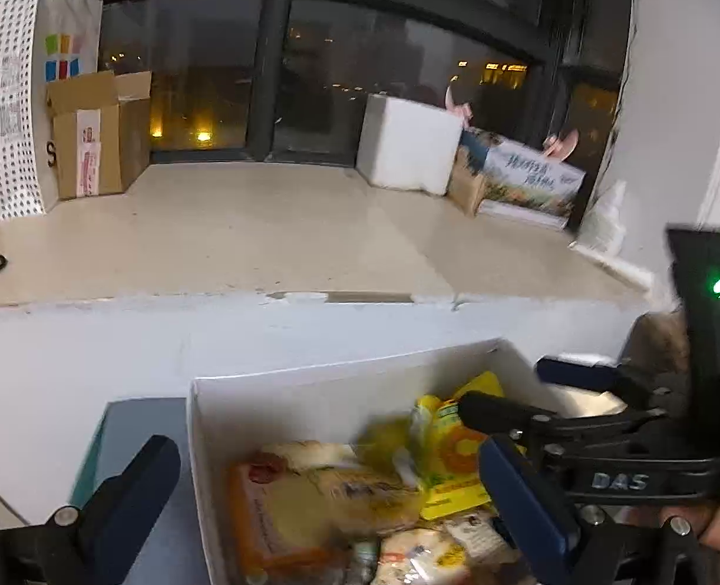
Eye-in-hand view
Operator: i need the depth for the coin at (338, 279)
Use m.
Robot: This photo doesn't show any coin.
Operator: is there a white box here
Yes or no?
Robot: Yes.
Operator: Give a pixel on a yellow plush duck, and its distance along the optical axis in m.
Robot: This photo doesn't show any yellow plush duck.
